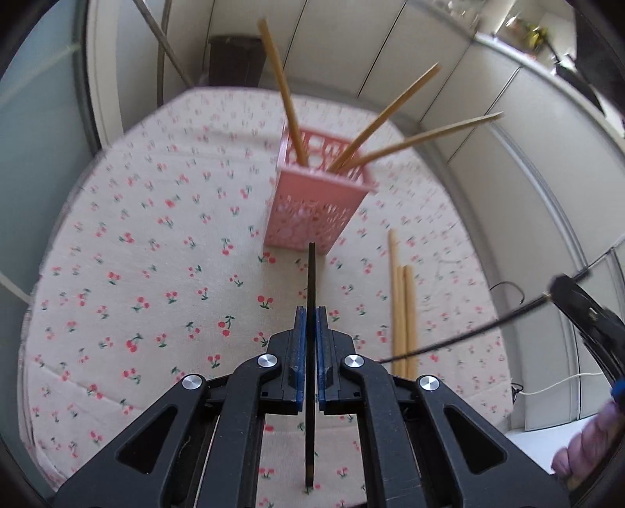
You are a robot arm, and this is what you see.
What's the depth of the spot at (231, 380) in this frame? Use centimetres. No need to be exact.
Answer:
The distance from the camera to the spot at (231, 380) is 7 centimetres.
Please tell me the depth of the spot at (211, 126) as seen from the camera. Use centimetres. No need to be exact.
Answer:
The range from the camera to the spot at (211, 126) is 31 centimetres.
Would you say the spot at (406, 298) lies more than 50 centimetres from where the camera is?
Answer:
No.
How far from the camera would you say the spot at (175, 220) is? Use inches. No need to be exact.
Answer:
The depth of the spot at (175, 220) is 9 inches.
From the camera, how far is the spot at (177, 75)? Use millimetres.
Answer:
The z-distance from the camera to the spot at (177, 75) is 591 millimetres.
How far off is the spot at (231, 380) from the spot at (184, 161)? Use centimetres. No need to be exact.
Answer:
The vector from the spot at (184, 161) to the spot at (231, 380) has a length of 29 centimetres.
